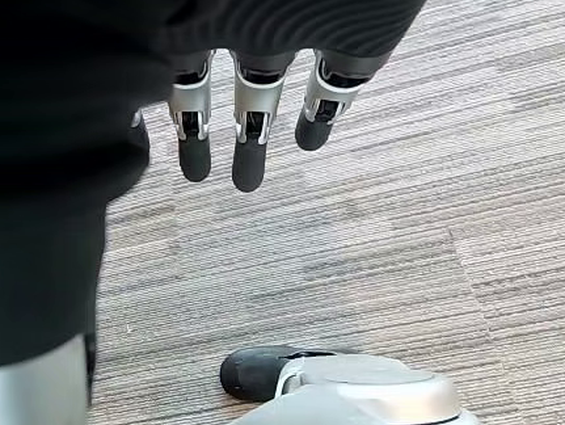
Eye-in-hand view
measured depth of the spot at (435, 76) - 62.3 centimetres
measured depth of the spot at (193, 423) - 51.5 centimetres
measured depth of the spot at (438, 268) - 54.8 centimetres
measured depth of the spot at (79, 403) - 6.3 centimetres
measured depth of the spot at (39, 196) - 4.7 centimetres
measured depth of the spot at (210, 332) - 54.4 centimetres
